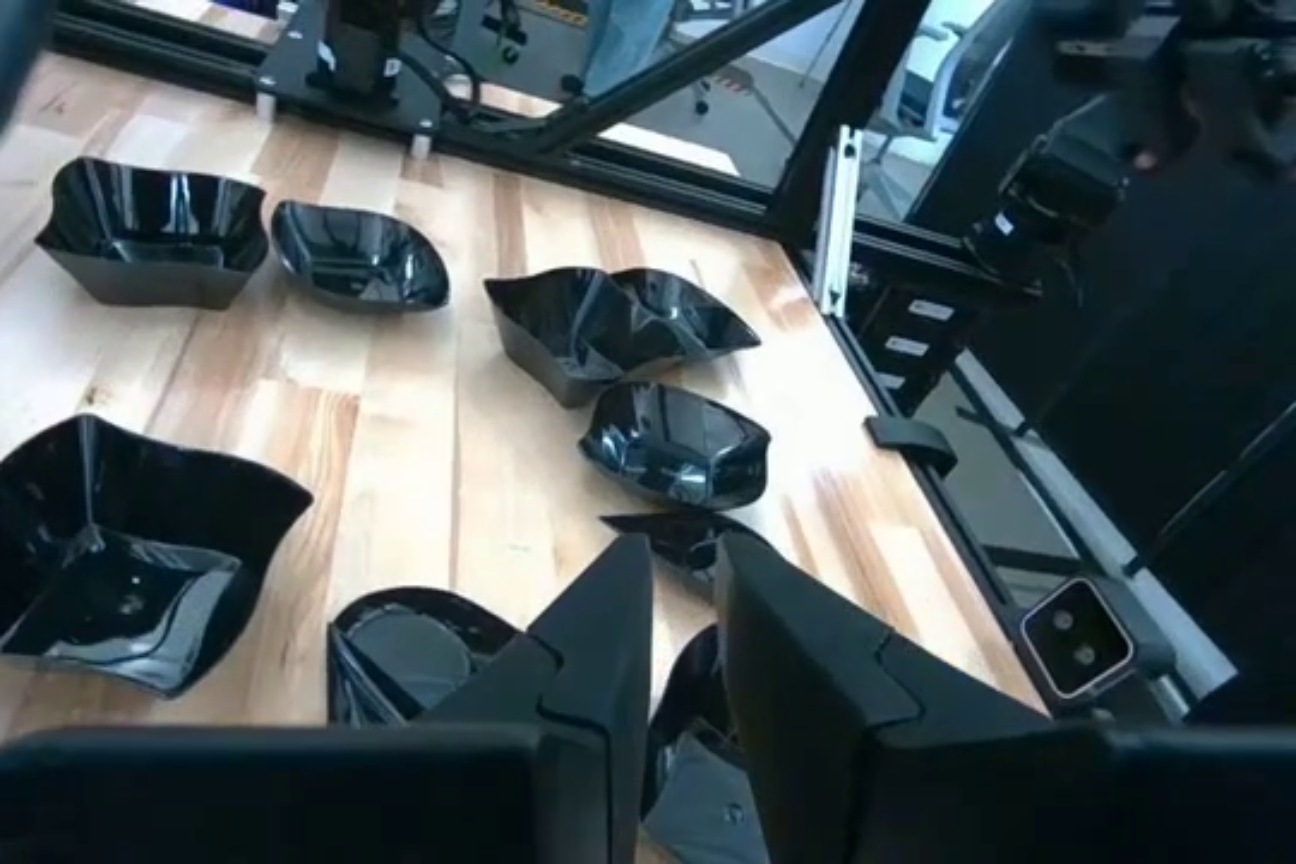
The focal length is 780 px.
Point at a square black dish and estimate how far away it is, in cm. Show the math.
Position in the image: (92, 572)
Edge pixels: (54, 667), (122, 429)
Span in pixels = √((122 - 54)² + (667 - 429)²) = 248 px
Physical span ≈ 7.7 cm
Distance = focal length × physical span / span in pixels = 780 × 7.7 / 248 = 24.2 cm
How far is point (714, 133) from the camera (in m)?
3.543
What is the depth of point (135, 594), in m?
0.256
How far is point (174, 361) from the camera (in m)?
0.342
